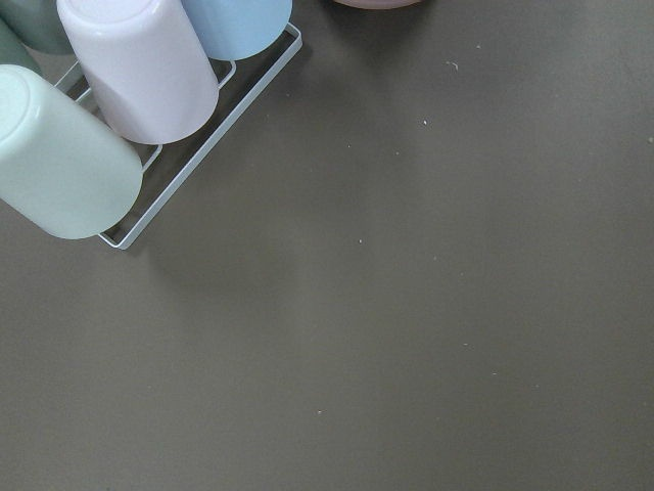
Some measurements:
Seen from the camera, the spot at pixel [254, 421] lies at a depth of 35.4 centimetres.
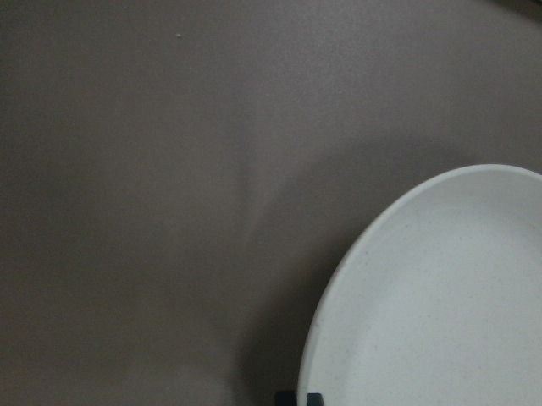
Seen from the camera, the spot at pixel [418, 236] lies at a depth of 18.7 centimetres.
